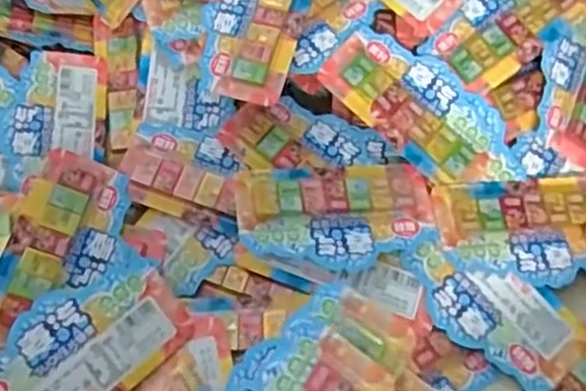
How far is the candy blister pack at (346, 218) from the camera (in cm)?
50.9
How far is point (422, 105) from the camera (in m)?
0.545
